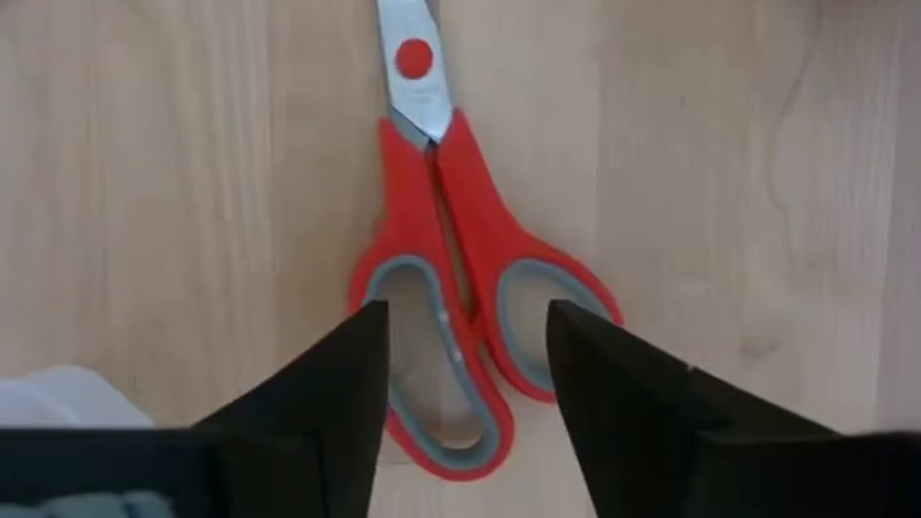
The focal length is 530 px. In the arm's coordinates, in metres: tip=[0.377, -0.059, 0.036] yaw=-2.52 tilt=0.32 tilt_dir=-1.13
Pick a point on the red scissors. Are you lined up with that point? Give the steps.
Red scissors: pixel (447, 283)
Spot straight below the gripper: (448, 293)
Gap right in the picture ~ 0.000 m
Gap up in the picture ~ 0.003 m
Picture right, in the arm's axes = (cos(yaw), sin(yaw)) = (cos(-2.52), sin(-2.52)) = (-0.813, -0.582)
Picture up, in the arm's axes = (-sin(yaw), cos(yaw)) = (0.582, -0.813)
Move = gap right * picture right + gap up * picture up = 0.000 * (-0.813, -0.582) + 0.003 * (0.582, -0.813) = (0.002, -0.002) m
Goal = tip + move = (0.377, -0.059) + (0.002, -0.002) = (0.379, -0.061) m
Length of the move = sqrt(0.002**2 + (-0.002)**2) = 0.003 m
Lined up (within 0.02 m)? 0.003 < 0.02, so yes
